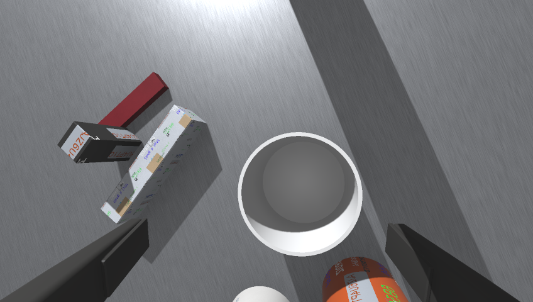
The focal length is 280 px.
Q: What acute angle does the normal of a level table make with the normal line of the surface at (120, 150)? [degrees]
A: 90°.
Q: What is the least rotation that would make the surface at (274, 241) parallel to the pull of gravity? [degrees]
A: 1°.
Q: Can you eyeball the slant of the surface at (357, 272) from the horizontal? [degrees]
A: 90°.
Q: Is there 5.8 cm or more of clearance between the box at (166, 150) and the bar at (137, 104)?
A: No.
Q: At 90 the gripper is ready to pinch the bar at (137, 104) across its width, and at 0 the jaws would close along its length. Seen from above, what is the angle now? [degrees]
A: 40°.
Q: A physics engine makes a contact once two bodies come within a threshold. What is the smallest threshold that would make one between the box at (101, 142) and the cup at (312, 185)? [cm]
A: 12.7 cm.
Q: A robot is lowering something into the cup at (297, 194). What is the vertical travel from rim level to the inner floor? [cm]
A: 7.3 cm.
